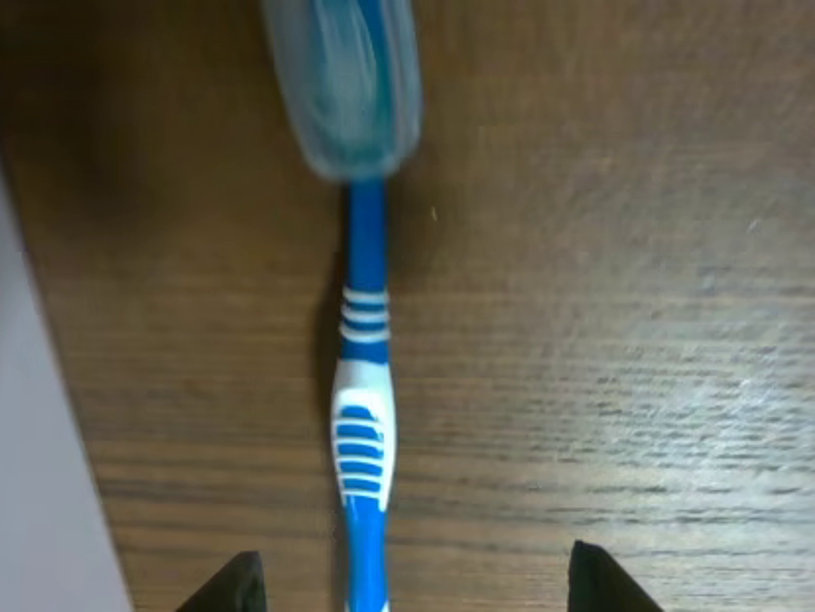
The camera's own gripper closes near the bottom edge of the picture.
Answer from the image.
The gripper-frame move from the fingertips to the toothbrush seen at x=363, y=402 is 0.007 meters left, 0.006 meters up and 0.045 meters forward.
